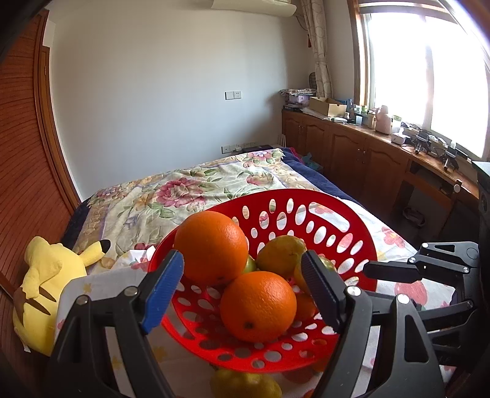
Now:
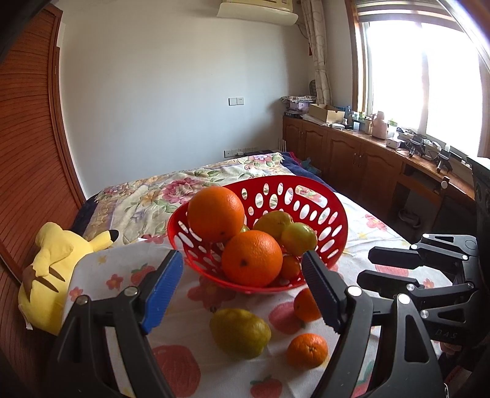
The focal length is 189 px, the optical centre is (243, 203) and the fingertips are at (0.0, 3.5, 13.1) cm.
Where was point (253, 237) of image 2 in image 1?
[261, 289]
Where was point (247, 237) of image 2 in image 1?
[253, 287]
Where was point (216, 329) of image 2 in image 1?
[217, 393]
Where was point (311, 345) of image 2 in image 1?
out of view
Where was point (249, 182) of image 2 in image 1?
[251, 198]
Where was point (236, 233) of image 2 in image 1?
[238, 276]
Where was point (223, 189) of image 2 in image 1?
[219, 216]
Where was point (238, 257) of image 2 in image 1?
[242, 318]
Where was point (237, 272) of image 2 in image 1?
[241, 333]
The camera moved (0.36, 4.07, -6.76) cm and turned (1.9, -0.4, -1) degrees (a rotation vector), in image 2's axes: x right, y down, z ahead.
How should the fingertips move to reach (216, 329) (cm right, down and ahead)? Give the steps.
In image 1: (217, 393)
Lens distortion: too large to triangulate
Depth ≈ 16.2 cm
Right of the camera ≈ -2.8 cm
Down from the camera ≈ 13.0 cm
From the fingertips = (right, down, depth) - fingertips = (-2.8, 13.0, 16.2) - (0.0, 3.5, 13.1) = (-2.8, 9.5, 3.1) cm
Would the fingertips close on that exact spot? no
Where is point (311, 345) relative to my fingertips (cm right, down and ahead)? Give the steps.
In image 1: out of view, so can't triangulate
Depth ≈ 14.1 cm
Right of the camera ≈ 6.9 cm
Down from the camera ≈ 14.3 cm
From the fingertips = (right, down, depth) - fingertips = (6.9, 14.3, 14.1) - (0.0, 3.5, 13.1) = (6.9, 10.8, 1.0) cm
Would the fingertips close on that exact spot? no
